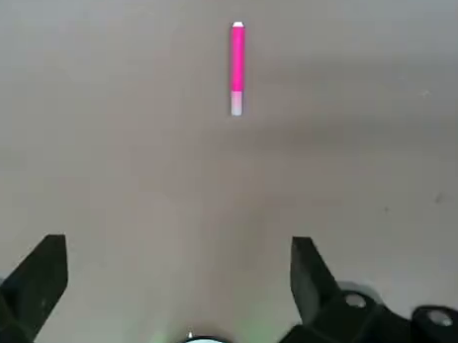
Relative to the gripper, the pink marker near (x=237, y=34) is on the right.
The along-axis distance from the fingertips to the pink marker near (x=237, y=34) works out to forty centimetres.
